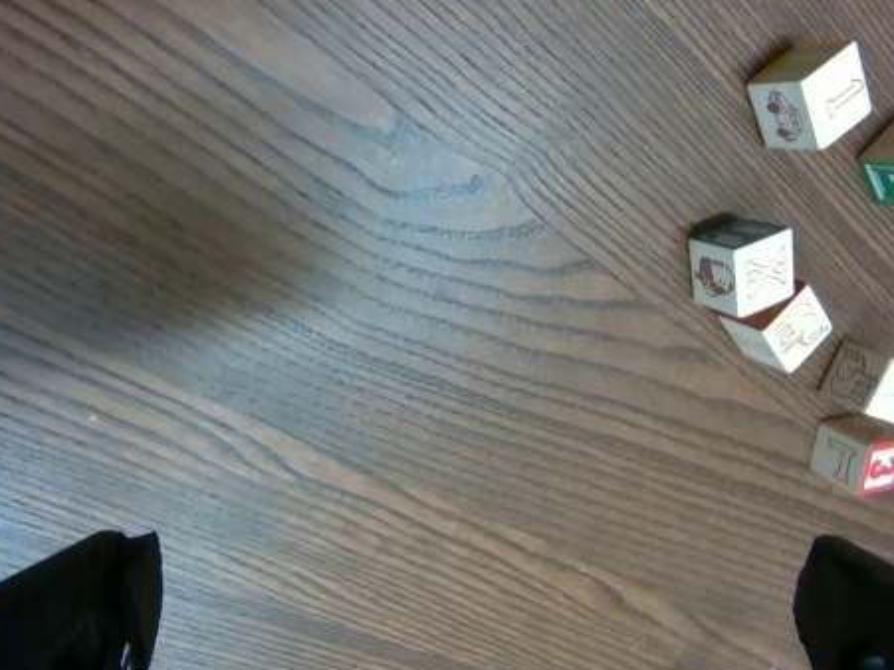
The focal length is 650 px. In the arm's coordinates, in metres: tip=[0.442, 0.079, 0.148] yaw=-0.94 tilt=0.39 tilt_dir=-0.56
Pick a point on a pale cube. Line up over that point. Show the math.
Pale cube: pixel (811, 94)
Going straight down, the gripper lands at: (299, 308)
Error right in the image: about 0.197 m
Error up in the image: about 0.078 m
Image right, in the arm's axes = (cos(yaw), sin(yaw)) = (cos(-0.94), sin(-0.94)) = (0.590, -0.808)
Image up, in the arm's axes = (-sin(yaw), cos(yaw)) = (0.808, 0.590)
Move = error right * image right + error up * image up = 0.197 * (0.590, -0.808) + 0.078 * (0.808, 0.590) = (0.179, -0.113) m
Goal = tip + move = (0.442, 0.079) + (0.179, -0.113) = (0.621, -0.034) m
Length of the move = sqrt(0.179^2 + (-0.113)^2) = 0.212 m
Lined up already (within 0.02 m)? 0.212 >= 0.02, so no
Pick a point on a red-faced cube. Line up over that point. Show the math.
Red-faced cube: pixel (863, 446)
Going straight down, the gripper lands at: (299, 308)
Error right in the image: about 0.277 m
Error up in the image: about -0.091 m
Image right, in the arm's axes = (cos(yaw), sin(yaw)) = (cos(-0.94), sin(-0.94)) = (0.590, -0.808)
Image up, in the arm's axes = (-sin(yaw), cos(yaw)) = (0.808, 0.590)
Move = error right * image right + error up * image up = 0.277 * (0.590, -0.808) + (-0.091) * (0.808, 0.590) = (0.090, -0.278) m
Goal = tip + move = (0.442, 0.079) + (0.090, -0.278) = (0.532, -0.199) m
Length of the move = sqrt(0.090^2 + (-0.278)^2) = 0.292 m
Lined up already (within 0.02 m)? 0.292 >= 0.02, so no
